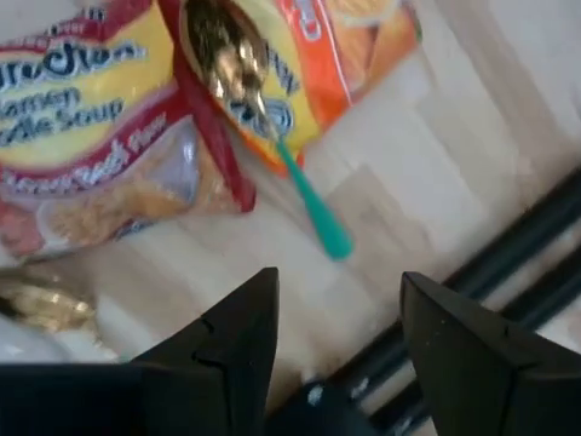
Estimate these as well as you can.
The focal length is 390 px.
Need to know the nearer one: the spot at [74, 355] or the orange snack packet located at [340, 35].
the orange snack packet located at [340, 35]
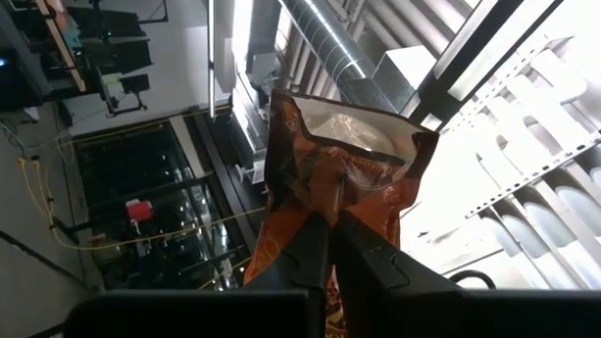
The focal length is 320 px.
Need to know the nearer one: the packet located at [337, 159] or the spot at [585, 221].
the packet located at [337, 159]
